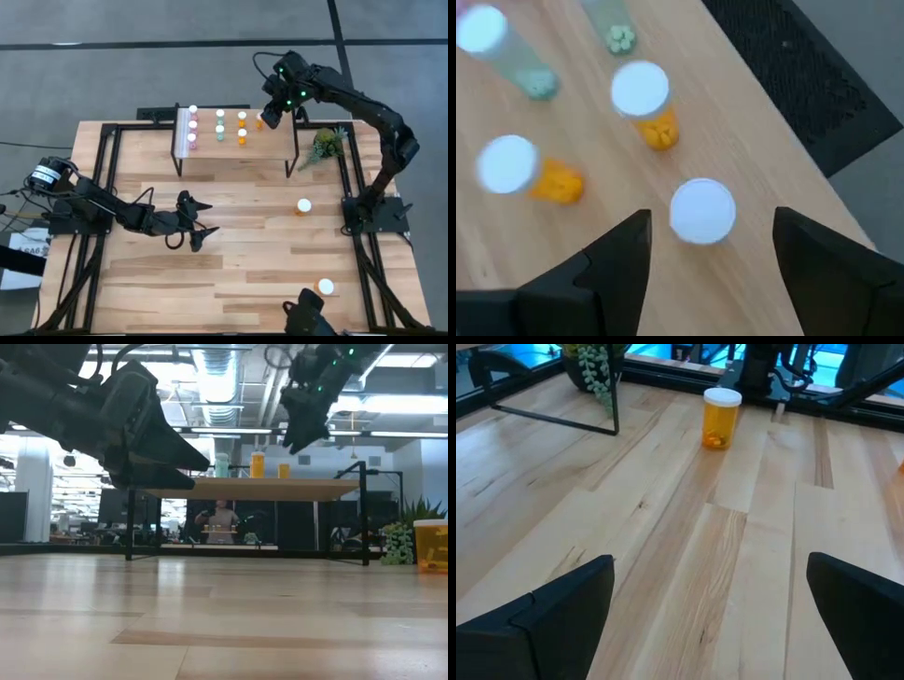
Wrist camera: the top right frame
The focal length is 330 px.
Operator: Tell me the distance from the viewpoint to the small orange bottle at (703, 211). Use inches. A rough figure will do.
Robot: About 5 in.
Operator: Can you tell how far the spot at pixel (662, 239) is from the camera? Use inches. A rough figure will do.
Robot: About 8 in.
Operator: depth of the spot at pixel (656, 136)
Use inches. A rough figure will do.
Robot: About 8 in.
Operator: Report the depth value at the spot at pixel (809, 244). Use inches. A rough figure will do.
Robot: About 3 in.
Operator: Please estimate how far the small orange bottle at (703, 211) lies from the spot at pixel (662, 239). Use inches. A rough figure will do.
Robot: About 3 in.
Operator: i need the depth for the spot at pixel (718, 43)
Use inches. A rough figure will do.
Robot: About 8 in.
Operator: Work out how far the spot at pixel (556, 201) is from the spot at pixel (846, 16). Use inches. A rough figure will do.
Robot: About 56 in.
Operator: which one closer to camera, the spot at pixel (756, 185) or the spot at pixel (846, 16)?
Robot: The spot at pixel (756, 185).
